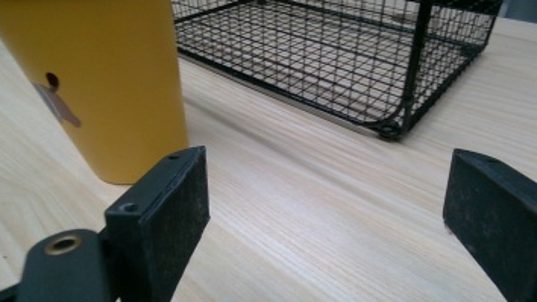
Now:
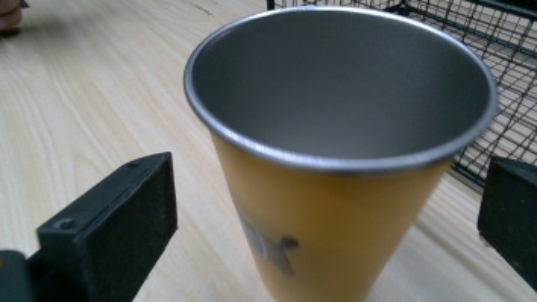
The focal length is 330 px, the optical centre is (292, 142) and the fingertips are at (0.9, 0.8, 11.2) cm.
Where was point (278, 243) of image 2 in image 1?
[49, 87]
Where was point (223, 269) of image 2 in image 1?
[61, 170]
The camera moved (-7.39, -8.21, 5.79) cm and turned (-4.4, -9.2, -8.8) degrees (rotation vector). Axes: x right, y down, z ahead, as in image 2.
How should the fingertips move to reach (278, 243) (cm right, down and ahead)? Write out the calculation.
In image 1: (49, 87)
Lens distortion: small
With the camera's turn undone = (49, 87) rotated by (4.4, 9.2, 8.8) degrees = (131, 37)
Disparity in y = 37 - 243 = -206 px
Pixels from centre = 37 - 142 = -105 px
Depth = (focal length * move down - pixels from centre * move ahead) / disparity = (330 * (-8.21) - (-105) * 5.79) / (-206) = (-2709.3 - (-607.95)) / (-206) = -2101.35 / (-206) = 10.2 cm
Right of the camera = (x - centre x) * depth / focal length = (278 - 292) * 10.2 / 330 = -0.4 cm
Down from the camera = (y - centre y) * depth / focal length = (243 - 142) * 10.2 / 330 = 3.1 cm
Offset = (right, down, depth) - fingertips = (-0.4, 3.1, 10.2) - (0.9, 0.8, 11.2) = (-1.3, 2.3, -1.0) cm
Between the fingers? no
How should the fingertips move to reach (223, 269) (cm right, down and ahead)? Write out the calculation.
In image 1: (61, 170)
Lens distortion: small
With the camera's turn undone = (61, 170) rotated by (4.4, 9.2, 8.8) degrees = (133, 115)
Disparity in y = 115 - 269 = -154 px
Pixels from centre = 115 - 142 = -27 px
Depth = (focal length * move down - pixels from centre * move ahead) / disparity = (330 * (-8.21) - (-27) * 5.79) / (-154) = (-2709.3 - (-156.33)) / (-154) = -2552.97 / (-154) = 16.6 cm
Right of the camera = (x - centre x) * depth / focal length = (223 - 292) * 16.6 / 330 = -3.5 cm
Down from the camera = (y - centre y) * depth / focal length = (269 - 142) * 16.6 / 330 = 6.4 cm
Offset = (right, down, depth) - fingertips = (-3.5, 6.4, 16.6) - (0.9, 0.8, 11.2) = (-4.4, 5.6, 5.4) cm
Between the fingers? no
